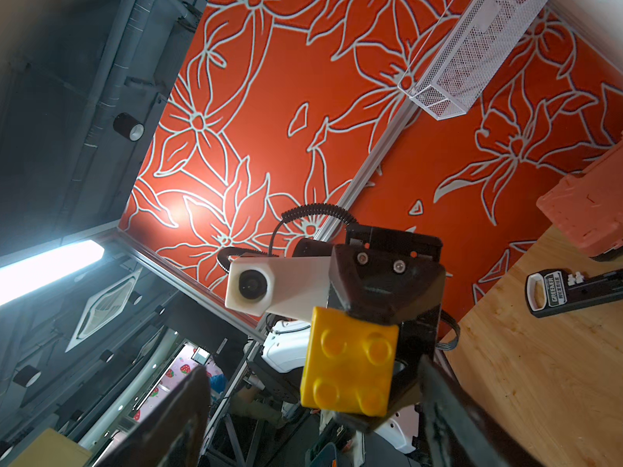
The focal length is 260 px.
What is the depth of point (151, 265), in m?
0.748
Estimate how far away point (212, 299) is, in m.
0.766
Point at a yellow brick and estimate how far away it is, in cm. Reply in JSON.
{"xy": [347, 376], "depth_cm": 9.3}
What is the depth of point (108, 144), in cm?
218.5
